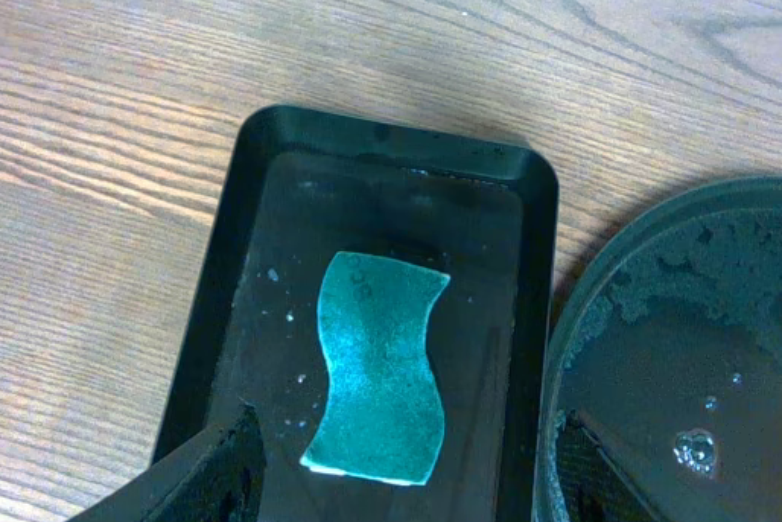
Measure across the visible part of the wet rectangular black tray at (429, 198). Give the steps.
True size ~ 19.1 cm
Edge pixels: (193, 304), (542, 366)
Apparent size = sqrt((542 - 193)**2 + (366 - 304)**2) = 354 px
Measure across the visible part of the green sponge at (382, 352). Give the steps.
True size ~ 11.4 cm
Edge pixels: (368, 478), (393, 259)
Apparent size = sqrt((393 - 368)**2 + (478 - 259)**2) = 220 px
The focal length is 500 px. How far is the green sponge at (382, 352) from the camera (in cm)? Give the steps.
Depth = focal length * true size / apparent size = 500 * 11.4 / 220 = 25.9 cm
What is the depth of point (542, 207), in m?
0.303
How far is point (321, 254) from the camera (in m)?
0.303
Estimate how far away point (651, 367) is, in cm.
30.1
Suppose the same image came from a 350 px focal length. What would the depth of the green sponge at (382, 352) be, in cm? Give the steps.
Depth = focal length * true size / apparent size = 350 * 11.4 / 220 = 18.1 cm
